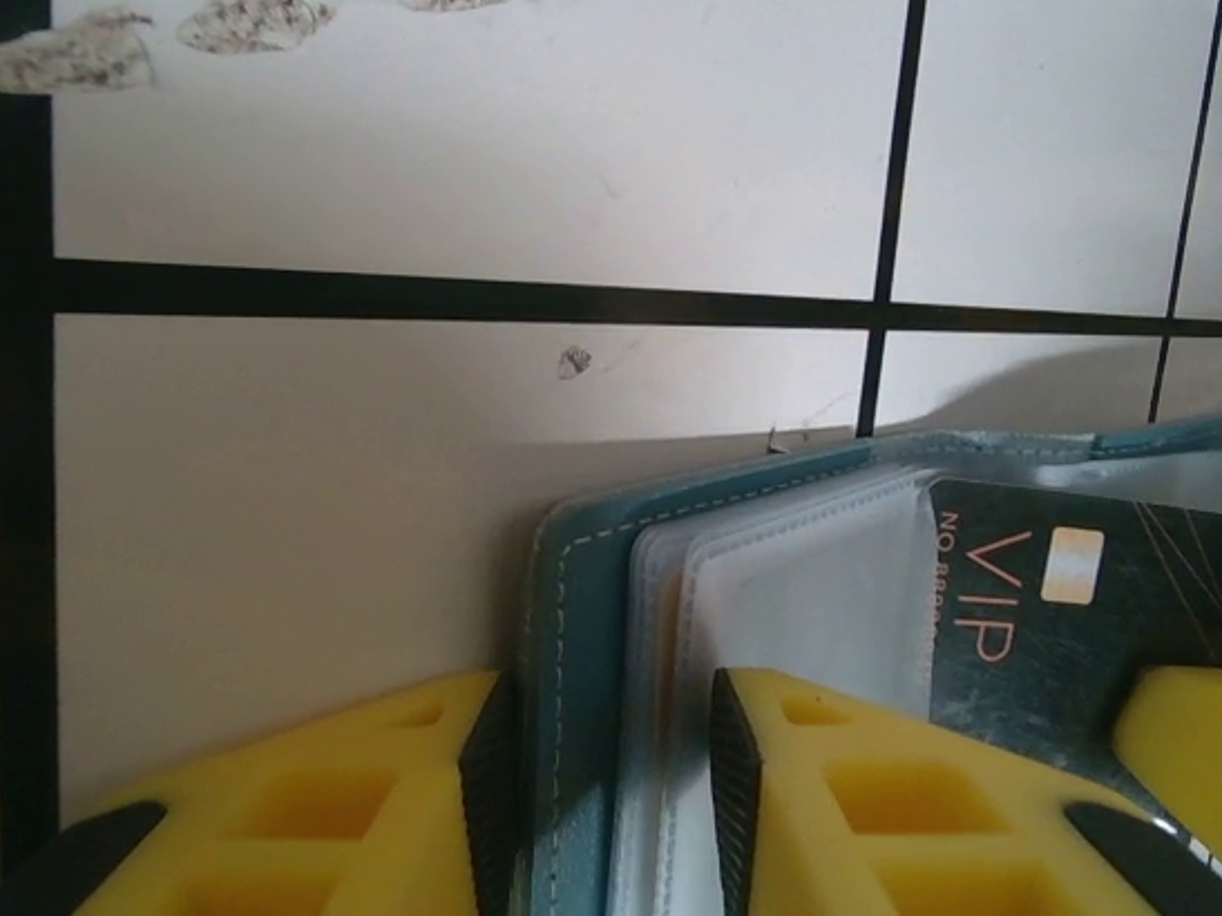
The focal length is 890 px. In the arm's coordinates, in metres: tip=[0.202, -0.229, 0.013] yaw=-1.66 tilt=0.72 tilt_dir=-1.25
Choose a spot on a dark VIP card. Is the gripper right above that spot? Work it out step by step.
Dark VIP card: at (1068, 593)
Where the gripper would land: (614, 706)
Offset right in the image ≈ 0.073 m
Offset up in the image ≈ -0.003 m
Image right, in the arm's axes = (cos(yaw), sin(yaw)) = (cos(-1.66), sin(-1.66)) = (-0.089, -0.996)
Image up, in the arm's axes = (-sin(yaw), cos(yaw)) = (0.996, -0.089)
Move = offset right × image right + offset up × image up = 0.073 × (-0.089, -0.996) + (-0.003) × (0.996, -0.089) = (-0.009, -0.072) m
New position = tip + move = (0.202, -0.229) + (-0.009, -0.072) = (0.193, -0.301) m
Distance to move = √((-0.009)² + (-0.072)²) = 0.073 m
Lined up (within 0.02 m)? 0.073 ≥ 0.02, so no
